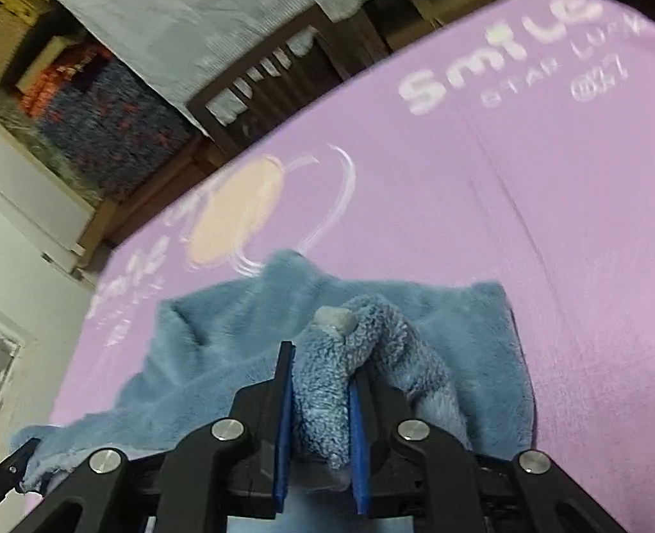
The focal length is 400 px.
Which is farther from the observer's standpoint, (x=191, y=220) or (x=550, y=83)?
(x=191, y=220)

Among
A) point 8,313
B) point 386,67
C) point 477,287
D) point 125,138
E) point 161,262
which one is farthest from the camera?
point 125,138

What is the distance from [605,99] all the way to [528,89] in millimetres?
73

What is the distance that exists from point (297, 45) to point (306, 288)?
78.7 cm

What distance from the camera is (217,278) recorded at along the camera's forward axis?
0.393 meters

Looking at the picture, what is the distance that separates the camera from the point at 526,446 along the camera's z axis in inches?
5.14

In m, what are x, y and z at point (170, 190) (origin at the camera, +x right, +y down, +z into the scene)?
(-0.514, -0.249, 1.208)

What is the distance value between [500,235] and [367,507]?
0.640 ft

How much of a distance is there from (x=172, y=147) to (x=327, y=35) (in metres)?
0.792

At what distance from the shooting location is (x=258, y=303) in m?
0.297

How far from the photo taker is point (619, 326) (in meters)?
0.146

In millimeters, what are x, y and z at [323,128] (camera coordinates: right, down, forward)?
(-4, -159, 438)

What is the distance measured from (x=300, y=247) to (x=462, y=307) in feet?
0.622

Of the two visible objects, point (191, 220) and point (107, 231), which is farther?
point (107, 231)

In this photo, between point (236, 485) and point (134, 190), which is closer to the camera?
point (236, 485)

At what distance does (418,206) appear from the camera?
28.1 cm

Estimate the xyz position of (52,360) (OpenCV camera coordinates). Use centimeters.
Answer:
(-93.9, 32.9, 108.9)

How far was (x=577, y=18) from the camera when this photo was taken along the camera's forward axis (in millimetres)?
273

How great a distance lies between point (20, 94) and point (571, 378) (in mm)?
1808

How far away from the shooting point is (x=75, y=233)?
1278mm

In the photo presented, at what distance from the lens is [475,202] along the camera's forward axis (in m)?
0.249

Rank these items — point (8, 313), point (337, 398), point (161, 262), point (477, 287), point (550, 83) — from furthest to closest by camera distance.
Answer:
point (8, 313)
point (161, 262)
point (550, 83)
point (477, 287)
point (337, 398)

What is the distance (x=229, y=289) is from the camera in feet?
1.062
